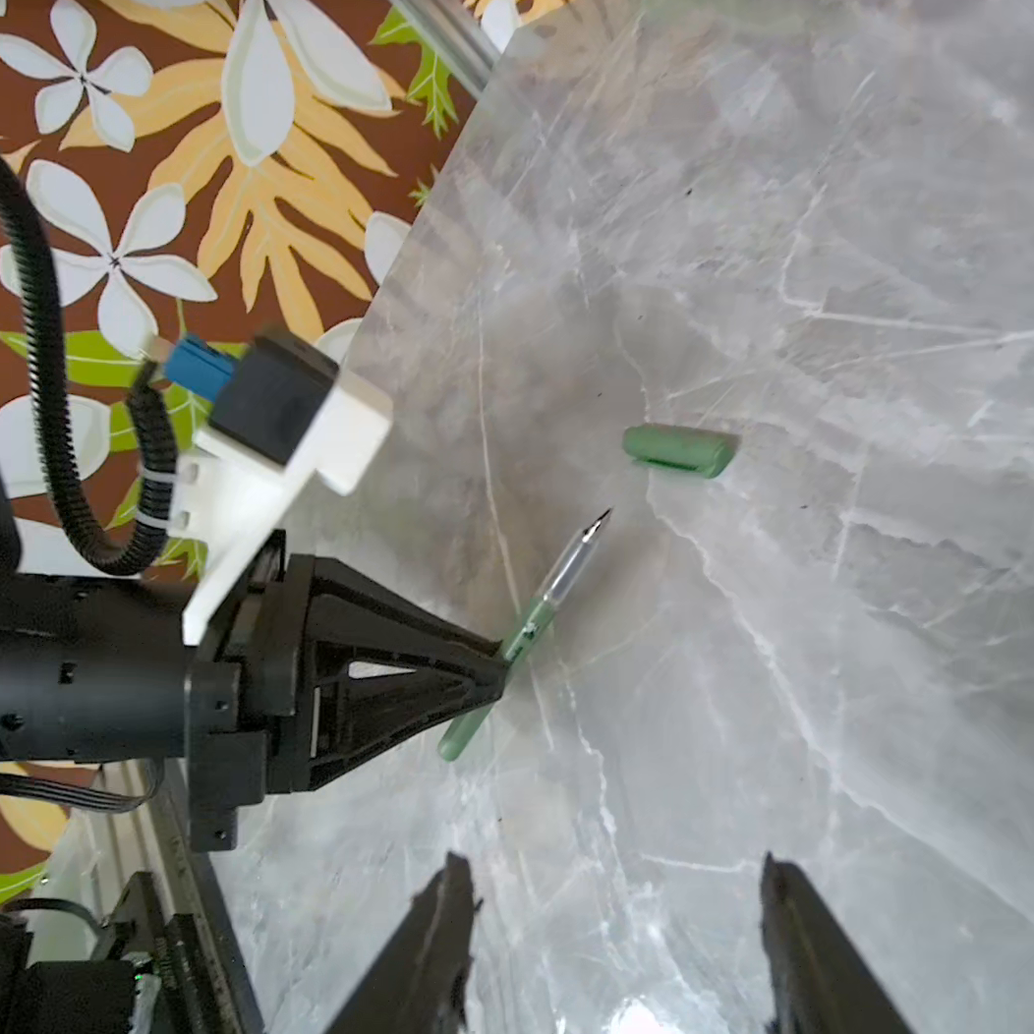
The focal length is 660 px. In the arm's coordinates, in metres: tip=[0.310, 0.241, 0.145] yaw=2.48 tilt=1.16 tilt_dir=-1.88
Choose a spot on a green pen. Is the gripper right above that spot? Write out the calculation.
Green pen: at (559, 583)
Spot straight below the gripper: (901, 938)
Error right in the picture ~ -0.103 m
Error up in the picture ~ 0.125 m
Picture right, in the arm's axes = (cos(yaw), sin(yaw)) = (cos(2.48), sin(2.48)) = (-0.789, 0.614)
Picture up, in the arm's axes = (-sin(yaw), cos(yaw)) = (-0.614, -0.789)
Move = error right * picture right + error up * picture up = -0.103 * (-0.789, 0.614) + 0.125 * (-0.614, -0.789) = (0.005, -0.162) m
Target = tip + move = (0.310, 0.241) + (0.005, -0.162) = (0.315, 0.079) m
Distance to move = sqrt(0.005**2 + (-0.162)**2) = 0.162 m
Lined up (within 0.02 m)? 0.162 >= 0.02, so no
